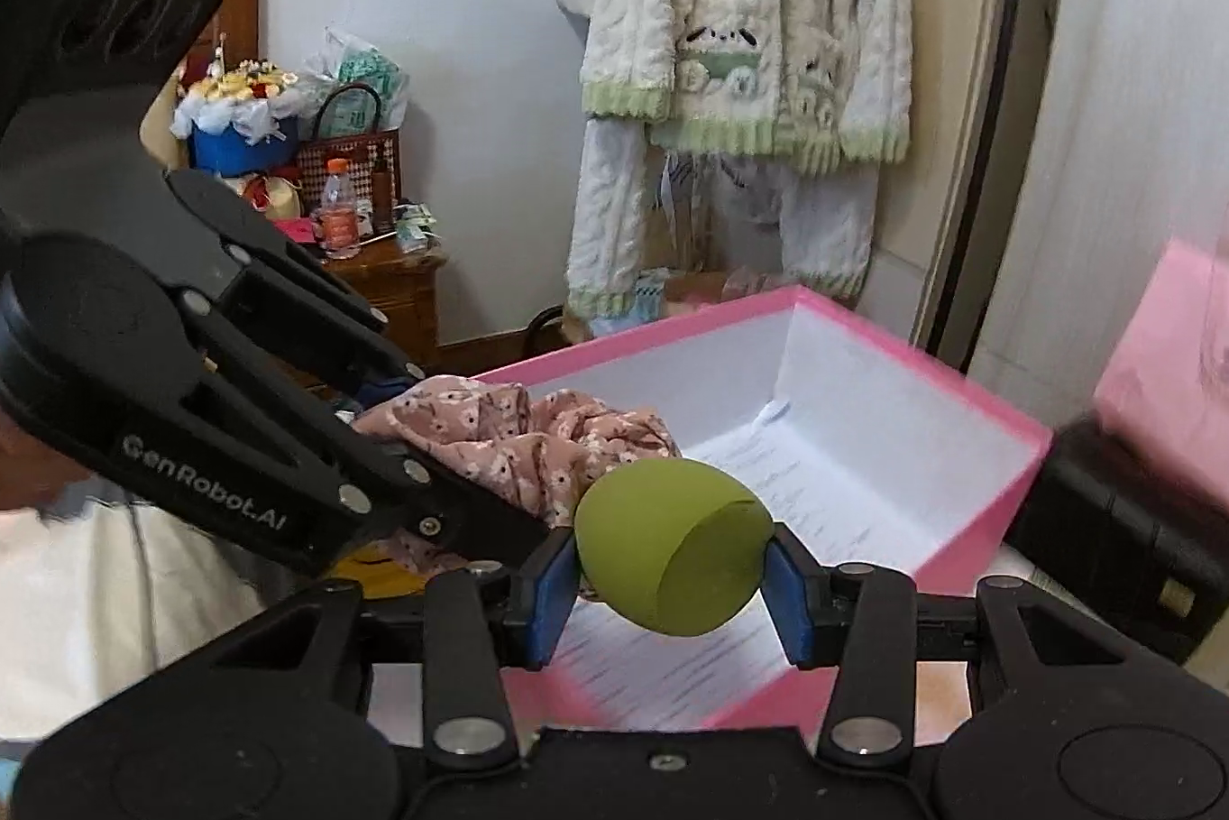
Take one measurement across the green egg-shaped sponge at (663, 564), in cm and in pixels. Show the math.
Real size ≈ 3.4 cm
Edge pixels: (649, 629), (688, 459)
Size in pixels = √((688 − 649)² + (629 − 459)²) = 174 px
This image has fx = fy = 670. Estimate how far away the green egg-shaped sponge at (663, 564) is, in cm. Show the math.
Distance = focal length × real size ÷ size in pixels = 670 × 3.4 ÷ 174 = 13.1 cm
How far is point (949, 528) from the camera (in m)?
0.392
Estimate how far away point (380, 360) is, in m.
0.181
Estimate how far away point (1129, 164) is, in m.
0.729
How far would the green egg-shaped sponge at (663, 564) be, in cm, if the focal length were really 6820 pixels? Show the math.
Distance = focal length × real size ÷ size in pixels = 6820 × 3.4 ÷ 174 = 133.3 cm
